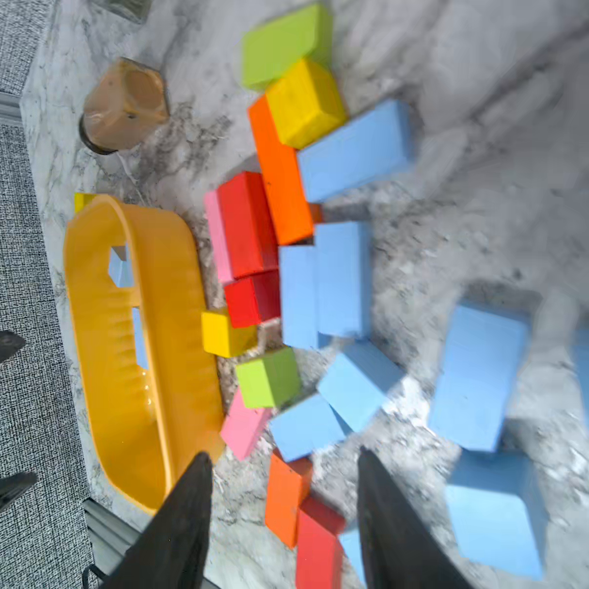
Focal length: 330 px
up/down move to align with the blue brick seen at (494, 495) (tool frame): Down 42 mm.
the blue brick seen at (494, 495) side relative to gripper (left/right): Right.
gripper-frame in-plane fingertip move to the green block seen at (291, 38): Right 2 mm, then up 122 mm.
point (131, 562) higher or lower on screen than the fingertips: Lower.
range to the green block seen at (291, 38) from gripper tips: 208 mm.
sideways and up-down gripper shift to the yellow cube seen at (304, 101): Right 9 mm, then up 91 mm.
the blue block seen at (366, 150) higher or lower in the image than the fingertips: Higher.
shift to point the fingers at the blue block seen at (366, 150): Right 40 mm, then up 70 mm.
